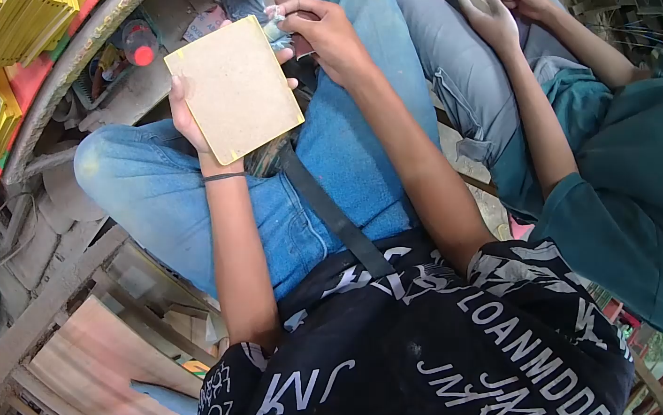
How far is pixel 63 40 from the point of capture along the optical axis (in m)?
0.188

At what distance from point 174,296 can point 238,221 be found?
46.9 cm

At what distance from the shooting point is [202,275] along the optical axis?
35.4 cm

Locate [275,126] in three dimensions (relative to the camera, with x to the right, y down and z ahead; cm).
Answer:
(-6.2, -9.1, 31.1)

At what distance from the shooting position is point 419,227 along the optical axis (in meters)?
0.357

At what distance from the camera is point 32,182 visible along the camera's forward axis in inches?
24.92

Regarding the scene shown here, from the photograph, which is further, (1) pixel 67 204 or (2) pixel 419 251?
(1) pixel 67 204

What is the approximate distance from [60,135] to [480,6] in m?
1.155

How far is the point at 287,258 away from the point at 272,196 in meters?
0.083

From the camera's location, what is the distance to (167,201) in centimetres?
31.6

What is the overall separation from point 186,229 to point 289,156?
16.1 centimetres

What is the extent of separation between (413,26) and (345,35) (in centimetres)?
20.2

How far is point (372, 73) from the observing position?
0.907 ft

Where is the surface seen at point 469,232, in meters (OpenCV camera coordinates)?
(0.152, 0.029, 0.291)

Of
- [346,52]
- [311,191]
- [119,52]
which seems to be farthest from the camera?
[119,52]

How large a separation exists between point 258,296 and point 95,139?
308mm

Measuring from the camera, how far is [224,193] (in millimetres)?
317

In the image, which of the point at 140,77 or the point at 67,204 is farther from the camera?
the point at 67,204

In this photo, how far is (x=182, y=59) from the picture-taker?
240 mm

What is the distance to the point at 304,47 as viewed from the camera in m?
0.287

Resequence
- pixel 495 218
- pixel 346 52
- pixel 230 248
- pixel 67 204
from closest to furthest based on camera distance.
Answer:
pixel 346 52
pixel 230 248
pixel 67 204
pixel 495 218

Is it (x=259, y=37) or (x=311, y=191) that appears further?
(x=311, y=191)

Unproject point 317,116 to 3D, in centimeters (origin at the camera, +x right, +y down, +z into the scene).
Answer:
(-1.6, -11.2, 34.8)
